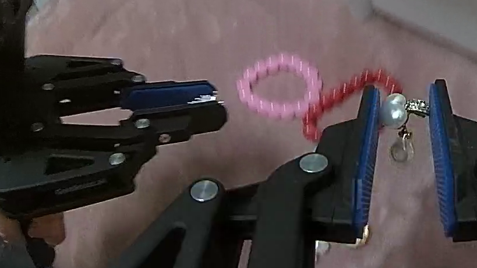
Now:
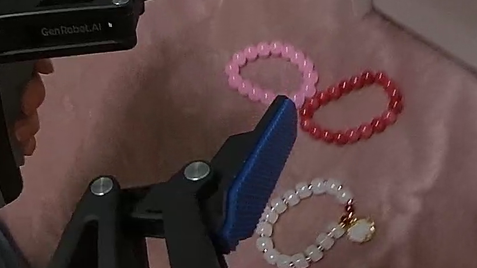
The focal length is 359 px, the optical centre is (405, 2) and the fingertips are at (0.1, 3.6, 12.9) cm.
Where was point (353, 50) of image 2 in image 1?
[355, 53]
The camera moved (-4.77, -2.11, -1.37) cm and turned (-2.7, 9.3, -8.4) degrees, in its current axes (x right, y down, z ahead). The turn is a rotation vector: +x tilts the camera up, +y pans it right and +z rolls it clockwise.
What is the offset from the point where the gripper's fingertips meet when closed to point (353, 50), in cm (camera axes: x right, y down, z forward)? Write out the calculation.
Match in image 1: (355, 53)
Lens distortion: small
Corrected for the turn = (355, 53) rotated by (2.7, -9.3, 8.4) degrees = (288, 25)
Disparity in x = 288 - 353 = -65 px
Pixels from centre = 288 - 405 = -117 px
Depth = (focal length * move right - pixels from centre * move ahead) / disparity = (359 * (-4.77) - (-117) * (-1.37)) / (-65) = (-1712.43 - 160.29) / (-65) = -1872.72 / (-65) = 28.8 cm
Right of the camera = (x - centre x) * depth / focal length = (353 - 405) * 28.8 / 359 = -4.2 cm
Down from the camera = (y - centre y) * depth / focal length = (50 - 2) * 28.8 / 359 = 3.9 cm
From the fingertips = (right, down, depth) - fingertips = (-4.2, 3.9, 28.8) - (0.1, 3.6, 12.9) = (-4.3, 0.3, 15.9) cm
Between the fingers? no
